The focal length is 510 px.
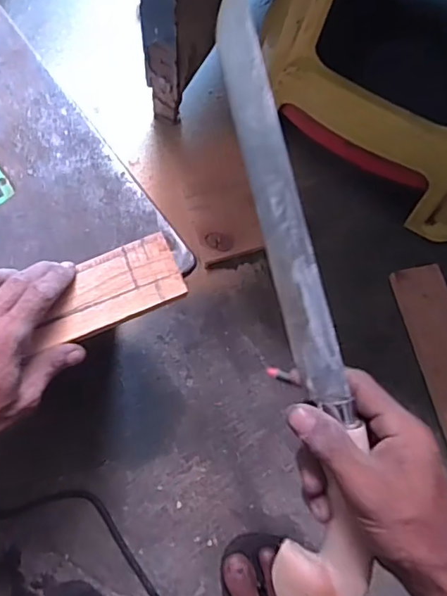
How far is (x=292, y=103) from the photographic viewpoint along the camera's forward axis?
62.6 cm

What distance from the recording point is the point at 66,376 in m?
0.644

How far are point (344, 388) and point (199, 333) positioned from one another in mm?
324

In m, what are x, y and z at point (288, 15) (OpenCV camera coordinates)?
(0.070, -0.313, 0.547)

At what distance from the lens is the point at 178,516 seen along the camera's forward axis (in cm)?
63.5

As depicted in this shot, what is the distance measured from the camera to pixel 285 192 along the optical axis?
369 millimetres

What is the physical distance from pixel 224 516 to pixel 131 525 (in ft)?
0.356

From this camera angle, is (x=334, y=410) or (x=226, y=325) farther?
(x=226, y=325)

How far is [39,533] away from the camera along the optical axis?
2.017ft

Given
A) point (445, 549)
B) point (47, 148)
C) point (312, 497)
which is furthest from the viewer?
point (47, 148)

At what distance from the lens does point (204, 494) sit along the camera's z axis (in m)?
0.643

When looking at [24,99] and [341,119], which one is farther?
[341,119]

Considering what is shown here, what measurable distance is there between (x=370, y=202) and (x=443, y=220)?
0.088 m

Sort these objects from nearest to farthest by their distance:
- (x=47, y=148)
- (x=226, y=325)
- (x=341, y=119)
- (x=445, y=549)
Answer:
(x=445, y=549)
(x=47, y=148)
(x=341, y=119)
(x=226, y=325)

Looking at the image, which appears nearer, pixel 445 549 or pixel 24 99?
pixel 445 549

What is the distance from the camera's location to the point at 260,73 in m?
0.362

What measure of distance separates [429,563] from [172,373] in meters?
0.380

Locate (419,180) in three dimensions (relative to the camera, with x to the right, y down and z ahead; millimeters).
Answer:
(222, -142, 624)

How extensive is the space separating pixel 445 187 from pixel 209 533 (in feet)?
1.574

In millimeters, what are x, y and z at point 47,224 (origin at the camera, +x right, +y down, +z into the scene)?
(-162, -68, 446)

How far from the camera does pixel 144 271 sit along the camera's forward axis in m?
0.424

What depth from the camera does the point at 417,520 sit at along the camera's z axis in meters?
0.342

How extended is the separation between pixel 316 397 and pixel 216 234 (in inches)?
13.74
